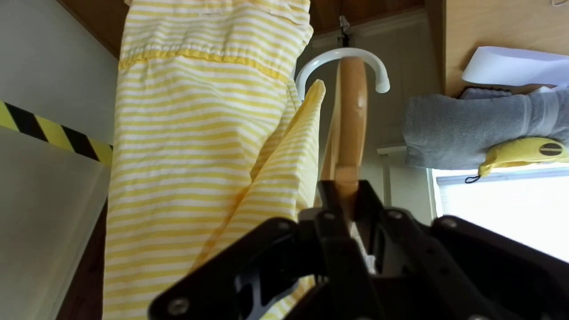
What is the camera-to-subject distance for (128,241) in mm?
207

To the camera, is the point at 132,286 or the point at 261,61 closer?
the point at 132,286

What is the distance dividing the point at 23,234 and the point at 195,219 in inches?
57.22

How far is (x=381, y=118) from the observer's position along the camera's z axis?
47.27 inches

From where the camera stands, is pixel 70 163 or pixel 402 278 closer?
pixel 402 278

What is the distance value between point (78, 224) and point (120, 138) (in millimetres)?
1506

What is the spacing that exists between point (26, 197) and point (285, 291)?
1.567m

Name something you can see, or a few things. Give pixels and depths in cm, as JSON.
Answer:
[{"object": "dress", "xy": [190, 146], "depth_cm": 22.9}]

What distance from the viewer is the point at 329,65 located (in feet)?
4.842

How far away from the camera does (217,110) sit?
239mm

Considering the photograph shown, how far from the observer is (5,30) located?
1.352m

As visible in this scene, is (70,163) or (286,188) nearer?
(286,188)

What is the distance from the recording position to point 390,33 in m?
1.403

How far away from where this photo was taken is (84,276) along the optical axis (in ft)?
4.491

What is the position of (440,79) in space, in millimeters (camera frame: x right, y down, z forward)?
(387, -208, 821)

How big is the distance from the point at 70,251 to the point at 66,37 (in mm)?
1023

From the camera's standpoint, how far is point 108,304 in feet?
0.645

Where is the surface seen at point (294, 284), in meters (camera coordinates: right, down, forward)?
(0.003, 0.046, 0.124)
